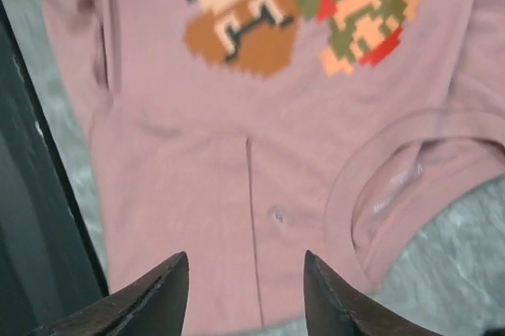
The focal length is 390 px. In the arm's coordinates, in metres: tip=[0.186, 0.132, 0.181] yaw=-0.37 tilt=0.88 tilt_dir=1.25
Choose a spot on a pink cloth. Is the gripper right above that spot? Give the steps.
Pink cloth: pixel (249, 159)
Going straight down, the gripper lands at: (266, 236)
Error right in the image ≈ -0.014 m
Error up in the image ≈ 0.064 m
Image right, in the arm's axes = (cos(yaw), sin(yaw)) = (cos(-0.37), sin(-0.37)) = (0.932, -0.362)
Image up, in the arm's axes = (-sin(yaw), cos(yaw)) = (0.362, 0.932)
Move = error right × image right + error up × image up = -0.014 × (0.932, -0.362) + 0.064 × (0.362, 0.932) = (0.010, 0.065) m
New position = tip + move = (0.186, 0.132) + (0.010, 0.065) = (0.196, 0.197) m
Length of the move = √(0.010² + 0.065²) = 0.066 m
Lined up (within 0.02 m)? 0.066 ≥ 0.02, so no
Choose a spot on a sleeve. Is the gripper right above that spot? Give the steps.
Sleeve: pixel (72, 2)
Going straight down, the gripper lands at: (266, 236)
Error right in the image ≈ -0.167 m
Error up in the image ≈ 0.201 m
Image right, in the arm's axes = (cos(yaw), sin(yaw)) = (cos(-0.37), sin(-0.37)) = (0.932, -0.362)
Image up, in the arm's axes = (-sin(yaw), cos(yaw)) = (0.362, 0.932)
Move = error right × image right + error up × image up = -0.167 × (0.932, -0.362) + 0.201 × (0.362, 0.932) = (-0.083, 0.248) m
New position = tip + move = (0.186, 0.132) + (-0.083, 0.248) = (0.103, 0.380) m
Length of the move = √((-0.083)² + 0.248²) = 0.262 m
Lined up (within 0.02 m)? 0.262 ≥ 0.02, so no
